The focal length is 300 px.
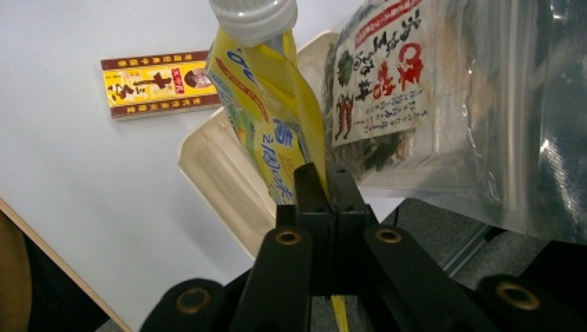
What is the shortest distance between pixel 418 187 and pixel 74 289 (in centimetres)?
43.5

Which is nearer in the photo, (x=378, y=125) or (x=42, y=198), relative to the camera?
(x=378, y=125)

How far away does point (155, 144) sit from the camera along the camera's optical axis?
0.331 meters

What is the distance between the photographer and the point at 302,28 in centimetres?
37.6

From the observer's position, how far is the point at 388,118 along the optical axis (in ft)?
0.718

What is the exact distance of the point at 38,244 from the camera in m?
0.304

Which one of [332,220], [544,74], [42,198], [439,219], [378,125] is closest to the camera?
[332,220]

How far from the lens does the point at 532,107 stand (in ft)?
0.425

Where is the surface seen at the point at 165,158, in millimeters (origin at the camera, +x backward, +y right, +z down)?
(-333, -141, -9)

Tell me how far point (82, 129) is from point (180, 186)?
115 mm

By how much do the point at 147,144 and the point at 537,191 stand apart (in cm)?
33.4

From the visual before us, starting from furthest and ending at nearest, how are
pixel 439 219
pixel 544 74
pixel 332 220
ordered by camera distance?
pixel 439 219
pixel 544 74
pixel 332 220

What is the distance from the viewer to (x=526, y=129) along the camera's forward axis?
130 millimetres

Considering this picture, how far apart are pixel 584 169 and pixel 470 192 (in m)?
0.044

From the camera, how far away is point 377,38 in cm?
23.3

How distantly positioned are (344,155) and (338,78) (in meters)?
0.076

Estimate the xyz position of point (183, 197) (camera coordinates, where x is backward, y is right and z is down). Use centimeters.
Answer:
(-33.7, -12.3, 3.4)

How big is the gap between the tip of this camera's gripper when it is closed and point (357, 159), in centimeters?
14.8

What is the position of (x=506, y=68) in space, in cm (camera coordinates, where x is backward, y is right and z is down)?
(-13.9, 9.9, -4.6)

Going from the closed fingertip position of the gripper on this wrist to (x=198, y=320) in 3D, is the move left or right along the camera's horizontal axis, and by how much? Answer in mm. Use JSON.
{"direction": "left", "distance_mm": 25}

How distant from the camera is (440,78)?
0.582ft

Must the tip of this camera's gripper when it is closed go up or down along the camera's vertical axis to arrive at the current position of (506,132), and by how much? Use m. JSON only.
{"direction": "up", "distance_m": 0.022}

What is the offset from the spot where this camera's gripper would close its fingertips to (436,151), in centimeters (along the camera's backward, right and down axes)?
(-6.7, 7.7, -1.5)

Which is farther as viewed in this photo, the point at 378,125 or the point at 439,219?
the point at 439,219

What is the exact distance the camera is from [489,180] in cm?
14.3

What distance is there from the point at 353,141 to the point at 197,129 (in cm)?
14.7
